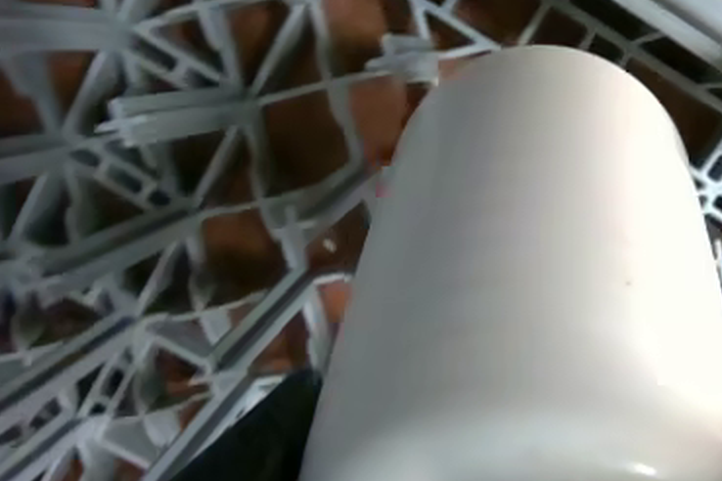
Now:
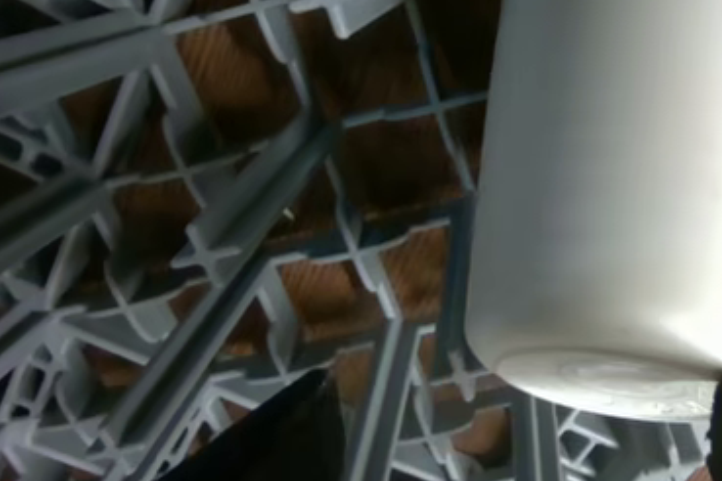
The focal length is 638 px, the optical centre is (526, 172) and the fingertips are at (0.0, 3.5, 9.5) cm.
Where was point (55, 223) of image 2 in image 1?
[157, 238]
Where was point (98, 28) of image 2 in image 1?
[211, 94]
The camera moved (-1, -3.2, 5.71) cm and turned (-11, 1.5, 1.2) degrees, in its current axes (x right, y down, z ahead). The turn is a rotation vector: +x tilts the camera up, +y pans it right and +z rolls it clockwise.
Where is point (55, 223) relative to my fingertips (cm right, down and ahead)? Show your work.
Match in image 1: (157, 238)
Lens distortion: small
With the camera's turn undone = (157, 238) rotated by (11, -1.5, -1.2) degrees = (136, 123)
Disparity in y = 123 - 223 = -100 px
Pixels from centre = 123 - 172 = -49 px
Depth = (focal length · move down - pixels from centre · move ahead) / disparity = (638 · (-3.2) - (-49) · 5.71) / (-100) = (-2041.6 - (-279.79)) / (-100) = -1761.81 / (-100) = 17.6 cm
Right of the camera ≈ -13.2 cm
Down from the camera ≈ 1.4 cm
From the fingertips = (right, down, depth) - fingertips = (-13.2, 1.4, 17.6) - (0.0, 3.5, 9.5) = (-13.2, -2.1, 8.1) cm
Is that point where the fingertips would close? no
